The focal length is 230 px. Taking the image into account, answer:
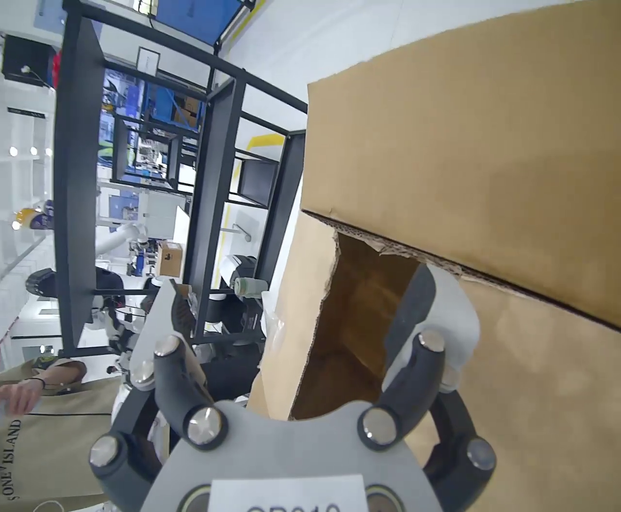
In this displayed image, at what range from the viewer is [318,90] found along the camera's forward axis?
216 millimetres

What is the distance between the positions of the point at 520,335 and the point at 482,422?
0.05 m

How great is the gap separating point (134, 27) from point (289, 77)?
5.757 ft

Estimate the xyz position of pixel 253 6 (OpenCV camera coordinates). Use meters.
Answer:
(-0.594, -2.961, 2.505)

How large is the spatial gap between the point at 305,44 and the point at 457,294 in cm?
228.5

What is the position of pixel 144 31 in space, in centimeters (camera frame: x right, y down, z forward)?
(-31.2, -44.3, 41.1)

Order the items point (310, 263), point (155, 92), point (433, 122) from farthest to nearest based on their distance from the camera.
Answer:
point (155, 92) > point (310, 263) > point (433, 122)

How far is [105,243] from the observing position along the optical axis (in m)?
1.29

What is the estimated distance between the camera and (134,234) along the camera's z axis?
1.35m

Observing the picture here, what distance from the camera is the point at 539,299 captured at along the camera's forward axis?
10.1cm

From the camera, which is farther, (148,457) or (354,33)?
(354,33)

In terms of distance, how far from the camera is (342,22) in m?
1.39

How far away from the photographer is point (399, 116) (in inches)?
5.92

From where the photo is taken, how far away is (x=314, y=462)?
52 mm

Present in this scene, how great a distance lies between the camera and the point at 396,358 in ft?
0.26

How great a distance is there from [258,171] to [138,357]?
1937mm

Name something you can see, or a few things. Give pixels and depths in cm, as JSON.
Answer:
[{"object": "box", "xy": [485, 145], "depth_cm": 11.2}]

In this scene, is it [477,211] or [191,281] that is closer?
[477,211]
